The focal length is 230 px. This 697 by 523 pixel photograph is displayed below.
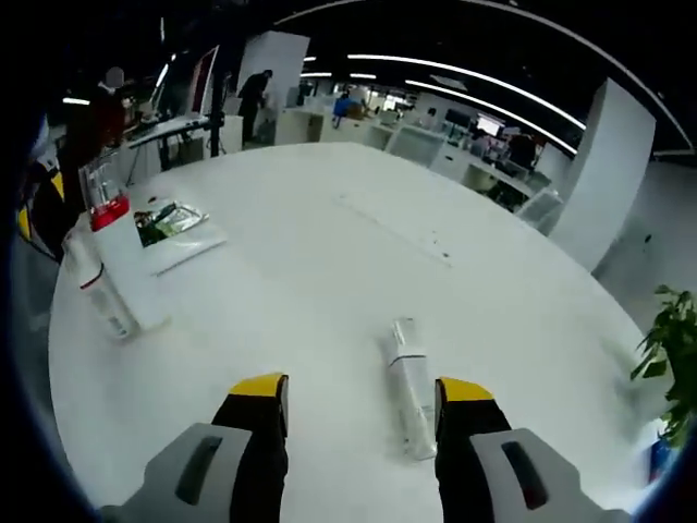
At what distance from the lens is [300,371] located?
0.570ft

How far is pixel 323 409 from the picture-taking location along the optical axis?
154 mm

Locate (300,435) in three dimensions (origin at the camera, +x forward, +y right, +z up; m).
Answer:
(0.133, -0.044, -0.118)

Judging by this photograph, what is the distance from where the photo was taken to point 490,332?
0.816 feet

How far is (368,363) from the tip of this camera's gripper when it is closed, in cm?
7.0

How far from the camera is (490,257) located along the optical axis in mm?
396

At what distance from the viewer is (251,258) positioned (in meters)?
0.260

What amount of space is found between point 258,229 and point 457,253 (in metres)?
0.322

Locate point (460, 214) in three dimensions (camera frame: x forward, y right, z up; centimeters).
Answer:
(53.1, 24.8, 14.7)

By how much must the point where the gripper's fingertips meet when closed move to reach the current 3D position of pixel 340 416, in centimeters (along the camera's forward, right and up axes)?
(2.4, -2.7, -5.4)

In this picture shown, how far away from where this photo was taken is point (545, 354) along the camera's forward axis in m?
0.234

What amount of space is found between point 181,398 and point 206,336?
65mm

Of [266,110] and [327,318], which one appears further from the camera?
[266,110]

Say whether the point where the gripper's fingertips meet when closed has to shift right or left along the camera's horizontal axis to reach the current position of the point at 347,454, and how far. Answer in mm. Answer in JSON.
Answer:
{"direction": "left", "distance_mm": 21}

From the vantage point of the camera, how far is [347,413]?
0.508 ft

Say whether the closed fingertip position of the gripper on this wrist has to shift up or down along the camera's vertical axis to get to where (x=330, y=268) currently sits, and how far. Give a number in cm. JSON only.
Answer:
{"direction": "up", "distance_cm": 6.0}

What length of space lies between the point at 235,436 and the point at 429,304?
0.246m

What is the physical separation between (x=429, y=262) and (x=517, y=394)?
0.731 ft

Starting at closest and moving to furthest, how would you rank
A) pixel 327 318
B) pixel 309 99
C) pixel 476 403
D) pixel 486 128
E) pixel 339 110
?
1. pixel 476 403
2. pixel 327 318
3. pixel 339 110
4. pixel 309 99
5. pixel 486 128

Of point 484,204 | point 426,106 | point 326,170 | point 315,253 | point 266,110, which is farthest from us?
point 426,106

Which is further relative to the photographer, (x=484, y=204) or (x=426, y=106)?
(x=426, y=106)

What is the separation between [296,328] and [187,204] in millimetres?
340

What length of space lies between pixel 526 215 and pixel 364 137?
1839mm

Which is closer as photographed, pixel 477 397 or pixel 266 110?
pixel 477 397

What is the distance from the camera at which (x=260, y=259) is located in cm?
26.1

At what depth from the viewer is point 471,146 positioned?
108.29 inches

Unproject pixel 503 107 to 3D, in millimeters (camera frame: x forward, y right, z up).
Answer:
(3310, 3075, 3569)
